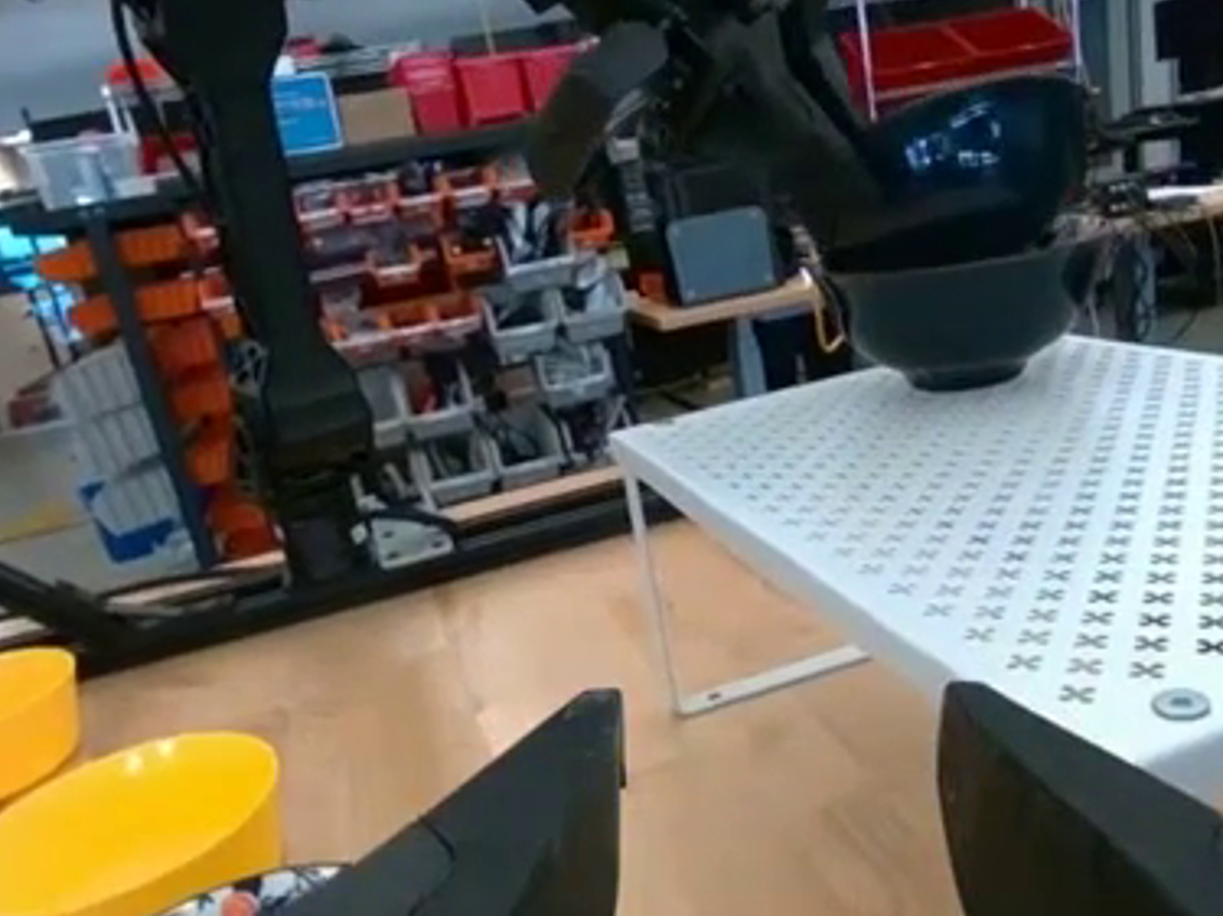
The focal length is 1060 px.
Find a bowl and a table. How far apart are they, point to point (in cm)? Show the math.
Bowl: at (947, 281), depth ≈ 38.1 cm
Table: at (1221, 200), depth ≈ 277.0 cm
Offset across the image ≈ 157.7 cm
Depth offset = 277.0 − 38.1 = 238.9 cm
Distance = √(offset across the image² + depth offset²) = √(157.7² + 238.9²) = 286.3 cm
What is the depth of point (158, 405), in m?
2.66
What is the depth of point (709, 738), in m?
0.48
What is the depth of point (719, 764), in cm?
45.8
